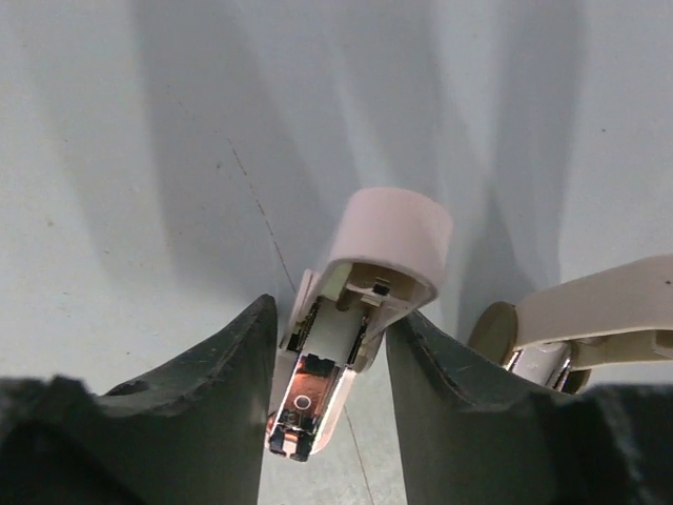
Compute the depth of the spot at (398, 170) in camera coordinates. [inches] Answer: 5.7in
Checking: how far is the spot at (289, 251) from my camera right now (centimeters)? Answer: 14.9cm
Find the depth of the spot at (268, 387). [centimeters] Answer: 12.5cm
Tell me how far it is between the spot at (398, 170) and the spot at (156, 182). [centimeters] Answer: 7.7cm
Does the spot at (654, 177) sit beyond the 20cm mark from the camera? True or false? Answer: False
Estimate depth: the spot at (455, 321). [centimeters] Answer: 15.4cm
